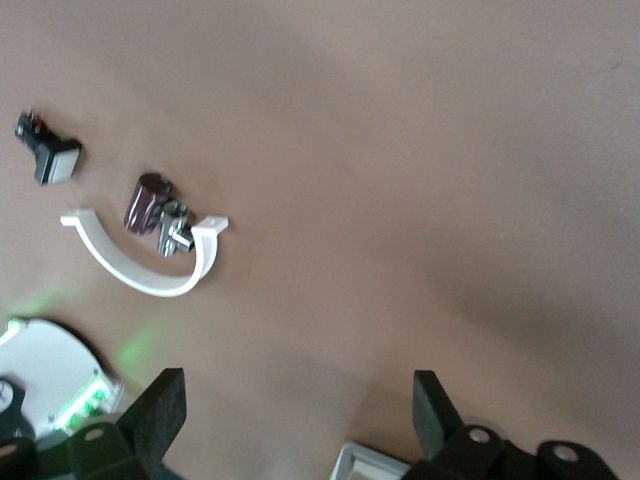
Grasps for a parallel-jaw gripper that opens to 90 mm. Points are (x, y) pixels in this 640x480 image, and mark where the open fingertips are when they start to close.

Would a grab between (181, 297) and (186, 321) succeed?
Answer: No

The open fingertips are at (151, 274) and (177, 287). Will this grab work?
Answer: No

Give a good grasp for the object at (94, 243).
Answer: [[171, 258], [183, 301]]

